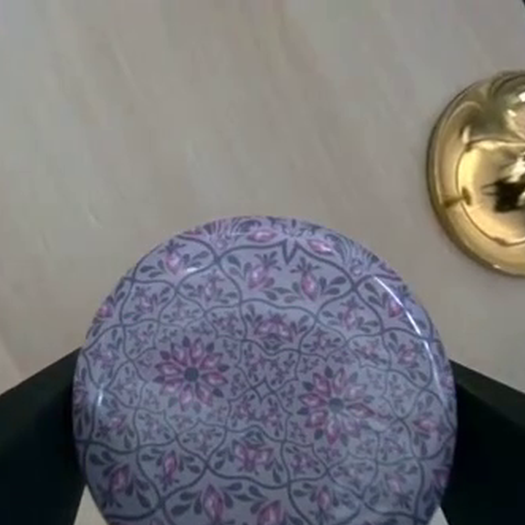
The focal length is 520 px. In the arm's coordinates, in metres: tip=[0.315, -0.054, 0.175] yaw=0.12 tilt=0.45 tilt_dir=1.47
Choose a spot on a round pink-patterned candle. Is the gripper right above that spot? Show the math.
Round pink-patterned candle: at (264, 381)
Spot straight below the gripper: (260, 368)
Gap right in the picture ≈ -0.005 m
Gap up in the picture ≈ 0.002 m
Picture right, in the arm's axes = (cos(yaw), sin(yaw)) = (cos(0.12), sin(0.12)) = (0.993, 0.120)
Picture up, in the arm's axes = (-sin(yaw), cos(yaw)) = (-0.120, 0.993)
Move = gap right × picture right + gap up × picture up = -0.005 × (0.993, 0.120) + 0.002 × (-0.120, 0.993) = (-0.005, 0.001) m
Goal = tip + move = (0.315, -0.054) + (-0.005, 0.001) = (0.310, -0.053) m
Length of the move = √((-0.005)² + 0.001²) = 0.005 m
Lined up (within 0.02 m)? 0.005 < 0.02, so yes
